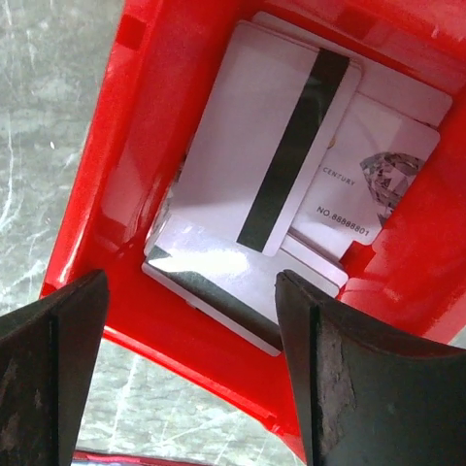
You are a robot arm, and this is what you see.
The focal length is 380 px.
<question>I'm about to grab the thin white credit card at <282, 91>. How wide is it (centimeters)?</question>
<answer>Best guess: 5.3 centimeters.</answer>
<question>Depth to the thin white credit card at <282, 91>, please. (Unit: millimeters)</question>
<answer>Roughly 155 millimeters.</answer>
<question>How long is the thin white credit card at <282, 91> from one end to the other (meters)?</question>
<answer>Around 0.087 meters, longest side.</answer>
